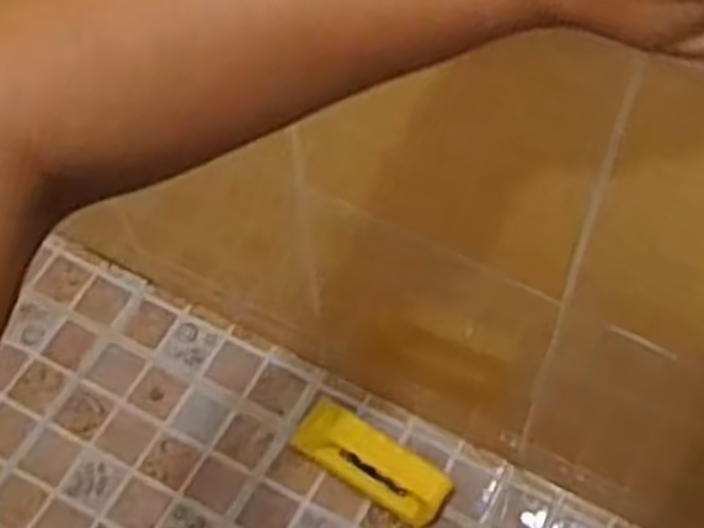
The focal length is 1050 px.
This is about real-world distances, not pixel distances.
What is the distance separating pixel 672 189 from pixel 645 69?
0.265 feet

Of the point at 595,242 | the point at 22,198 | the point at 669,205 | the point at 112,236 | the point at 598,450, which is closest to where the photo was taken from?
the point at 22,198

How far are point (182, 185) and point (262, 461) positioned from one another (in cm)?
32.2

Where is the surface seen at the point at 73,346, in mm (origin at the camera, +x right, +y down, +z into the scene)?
(-272, 81, 1054)

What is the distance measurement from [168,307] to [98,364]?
0.085 meters

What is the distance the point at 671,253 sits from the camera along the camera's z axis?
1.883 ft

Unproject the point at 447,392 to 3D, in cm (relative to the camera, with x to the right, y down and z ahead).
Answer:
(8.9, 11.9, 97.4)

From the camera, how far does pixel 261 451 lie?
3.216 feet

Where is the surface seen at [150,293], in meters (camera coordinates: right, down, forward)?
(-0.201, 0.029, 1.070)

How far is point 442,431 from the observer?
982mm

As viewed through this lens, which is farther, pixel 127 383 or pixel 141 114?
pixel 127 383

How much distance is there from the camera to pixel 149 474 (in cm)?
98.5

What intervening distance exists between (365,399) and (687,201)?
0.531m

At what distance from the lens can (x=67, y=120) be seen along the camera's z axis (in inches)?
13.32

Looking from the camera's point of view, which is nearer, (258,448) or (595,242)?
(595,242)

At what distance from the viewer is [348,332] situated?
998 millimetres

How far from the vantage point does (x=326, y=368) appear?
3.335 feet

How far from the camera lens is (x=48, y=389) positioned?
3.400 ft

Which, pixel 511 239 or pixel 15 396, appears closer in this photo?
pixel 511 239

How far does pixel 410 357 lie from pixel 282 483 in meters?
0.164

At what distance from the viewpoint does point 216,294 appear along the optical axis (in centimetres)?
104.7

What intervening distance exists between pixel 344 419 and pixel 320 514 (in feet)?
0.329

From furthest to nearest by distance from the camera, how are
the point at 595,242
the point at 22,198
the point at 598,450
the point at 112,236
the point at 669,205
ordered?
the point at 112,236 > the point at 598,450 > the point at 595,242 > the point at 669,205 > the point at 22,198
